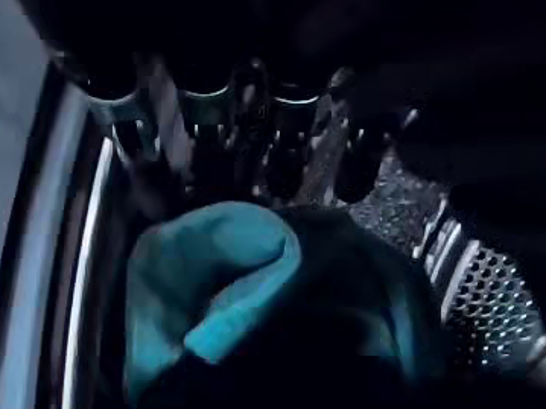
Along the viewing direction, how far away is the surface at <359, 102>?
7.1 cm
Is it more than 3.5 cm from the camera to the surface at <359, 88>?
yes
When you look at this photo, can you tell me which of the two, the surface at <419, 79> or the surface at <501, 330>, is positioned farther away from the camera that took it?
the surface at <501, 330>
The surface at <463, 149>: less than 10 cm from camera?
yes
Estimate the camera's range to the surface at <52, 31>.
6.6 cm
